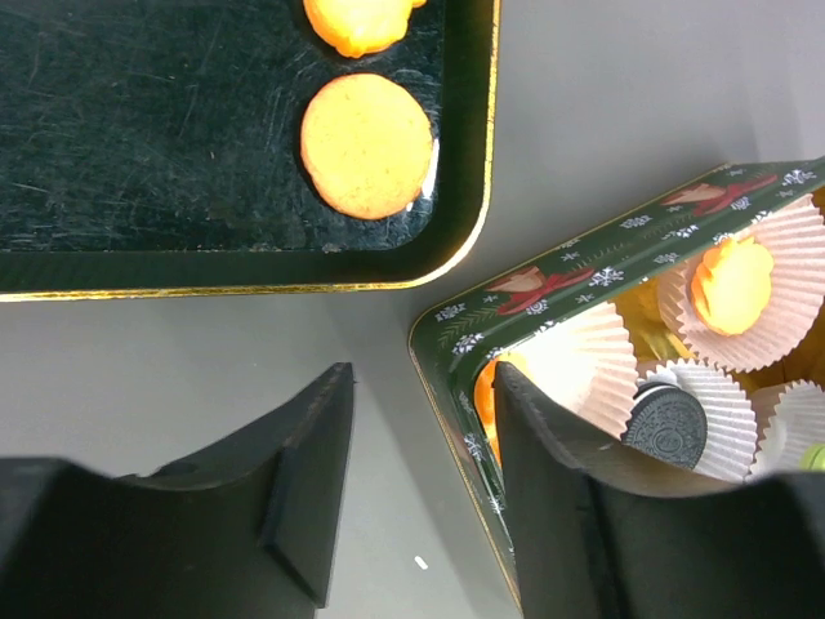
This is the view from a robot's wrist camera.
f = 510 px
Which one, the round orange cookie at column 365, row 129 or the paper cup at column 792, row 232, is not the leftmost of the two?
the paper cup
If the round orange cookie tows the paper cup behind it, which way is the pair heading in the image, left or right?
left
